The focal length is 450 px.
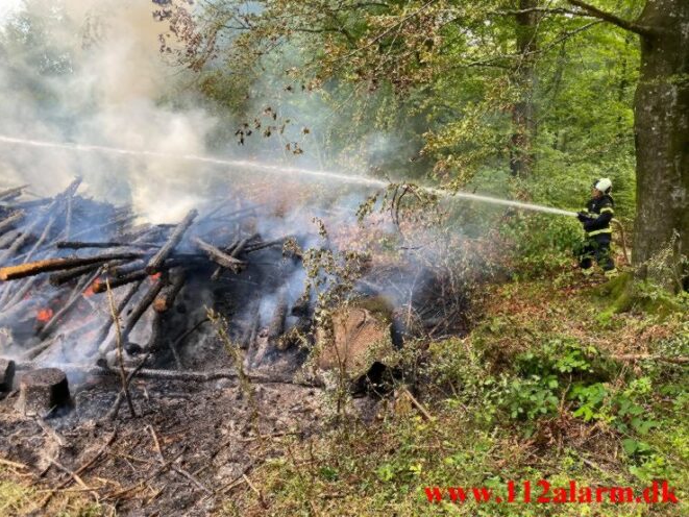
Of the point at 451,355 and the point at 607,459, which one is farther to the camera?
the point at 451,355

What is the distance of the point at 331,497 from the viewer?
384cm

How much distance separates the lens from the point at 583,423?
13.1ft

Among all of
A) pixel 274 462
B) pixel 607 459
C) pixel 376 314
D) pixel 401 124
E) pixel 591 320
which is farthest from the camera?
pixel 401 124

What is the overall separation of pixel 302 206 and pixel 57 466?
334 inches

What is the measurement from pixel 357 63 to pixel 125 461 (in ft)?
17.0

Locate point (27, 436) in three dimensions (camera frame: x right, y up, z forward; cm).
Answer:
(-374, -210, 532)

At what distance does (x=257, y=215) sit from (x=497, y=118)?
651 cm

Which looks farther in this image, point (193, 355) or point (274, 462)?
point (193, 355)

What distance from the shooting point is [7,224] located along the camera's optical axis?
1015 cm

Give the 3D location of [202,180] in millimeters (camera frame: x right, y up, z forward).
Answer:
(-5393, 2954, 17150)

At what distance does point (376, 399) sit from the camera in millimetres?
5485

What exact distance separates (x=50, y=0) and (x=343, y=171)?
17228mm

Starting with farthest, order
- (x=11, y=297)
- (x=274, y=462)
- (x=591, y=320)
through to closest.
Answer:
1. (x=11, y=297)
2. (x=591, y=320)
3. (x=274, y=462)

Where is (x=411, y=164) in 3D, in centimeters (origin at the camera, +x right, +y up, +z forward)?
(143, 203, 970)

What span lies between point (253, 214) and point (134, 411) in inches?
273

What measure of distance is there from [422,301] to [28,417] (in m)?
5.69

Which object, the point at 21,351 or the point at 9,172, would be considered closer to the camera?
the point at 21,351

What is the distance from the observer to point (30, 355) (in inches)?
273

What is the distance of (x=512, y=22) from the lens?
695cm

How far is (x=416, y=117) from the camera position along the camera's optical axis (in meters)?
9.56

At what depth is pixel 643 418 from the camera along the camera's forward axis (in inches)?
150

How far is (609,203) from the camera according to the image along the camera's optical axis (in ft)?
23.3
